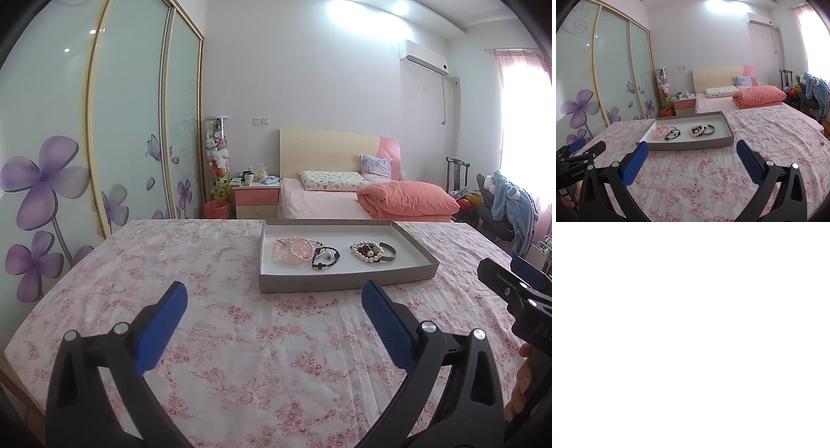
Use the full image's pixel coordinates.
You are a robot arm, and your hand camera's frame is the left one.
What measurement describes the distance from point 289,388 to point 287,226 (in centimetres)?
34.9

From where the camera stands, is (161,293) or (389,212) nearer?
(161,293)

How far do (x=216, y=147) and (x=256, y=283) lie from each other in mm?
1964

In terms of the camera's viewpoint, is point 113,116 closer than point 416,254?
No

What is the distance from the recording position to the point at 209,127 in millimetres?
1946

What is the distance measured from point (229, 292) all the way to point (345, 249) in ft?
0.798

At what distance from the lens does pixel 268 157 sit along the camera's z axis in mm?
2243

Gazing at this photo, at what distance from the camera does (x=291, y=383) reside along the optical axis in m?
0.169

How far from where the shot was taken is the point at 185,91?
1565 mm

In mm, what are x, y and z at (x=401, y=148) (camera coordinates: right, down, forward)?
(1576, -963, 2194)

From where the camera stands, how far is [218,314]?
0.257m

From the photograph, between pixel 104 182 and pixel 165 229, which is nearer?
pixel 165 229

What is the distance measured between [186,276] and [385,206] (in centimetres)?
120.6

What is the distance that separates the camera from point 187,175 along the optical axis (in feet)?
6.040

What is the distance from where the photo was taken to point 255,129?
211.5 centimetres

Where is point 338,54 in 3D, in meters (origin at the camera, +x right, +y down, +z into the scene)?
(0.722, -1.945, 1.751)

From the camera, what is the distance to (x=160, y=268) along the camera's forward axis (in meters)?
0.342
